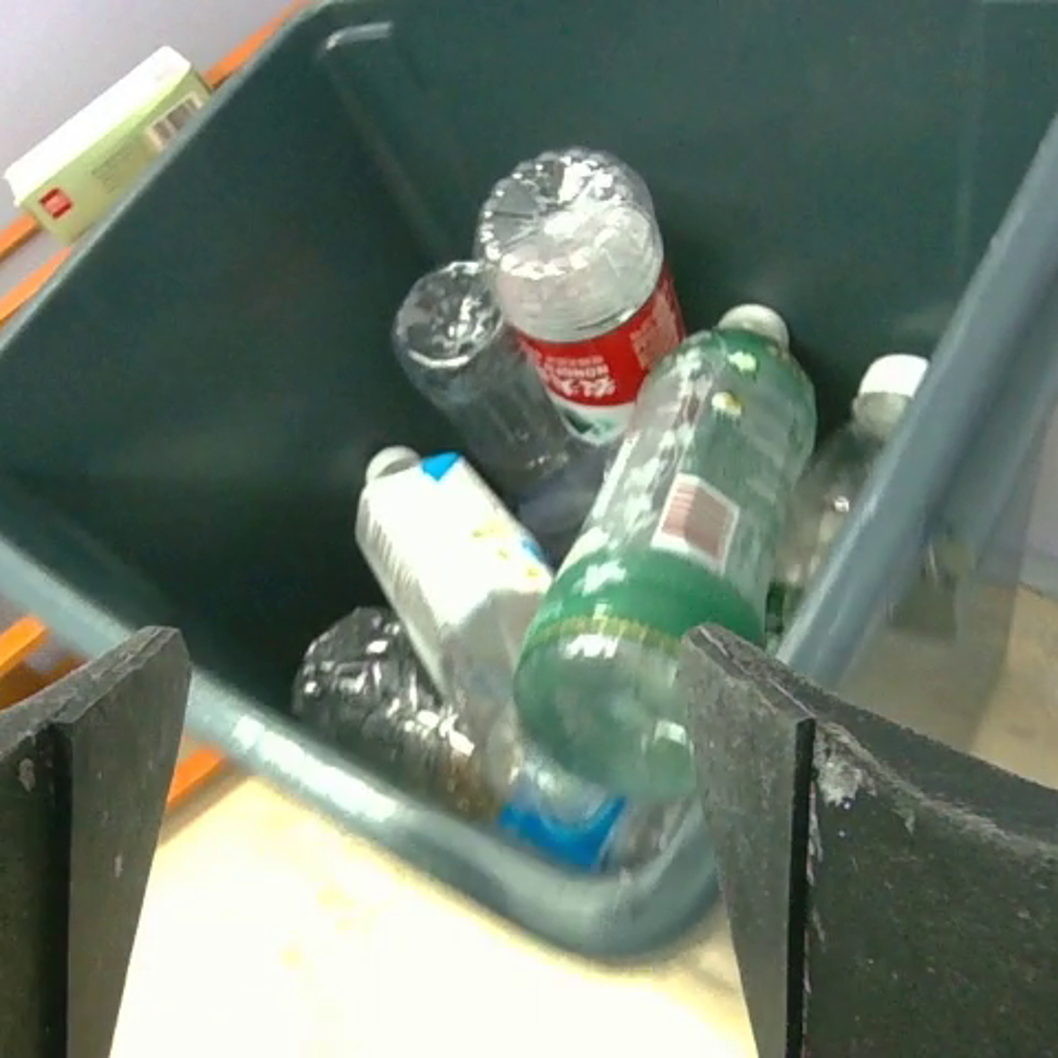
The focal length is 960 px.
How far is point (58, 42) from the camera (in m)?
0.549
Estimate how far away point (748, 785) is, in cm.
11.7
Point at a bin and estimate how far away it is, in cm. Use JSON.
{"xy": [867, 142], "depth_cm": 29.4}
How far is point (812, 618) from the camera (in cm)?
15.5
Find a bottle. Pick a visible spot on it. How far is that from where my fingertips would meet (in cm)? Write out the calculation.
Where the fingertips would meet: at (431, 643), depth ≈ 15.0 cm
Bottle: at (666, 571), depth ≈ 25.2 cm
Forward = object depth - fingertip depth = 25.2 - 15.0 = 10.2 cm
Right of the fingertips ≈ 6.1 cm
Down from the fingertips ≈ -0.8 cm
Straight-line distance = √(forward² + right² + down²) = √(10.2² + 6.1² + (-0.8)²) = 11.9 cm
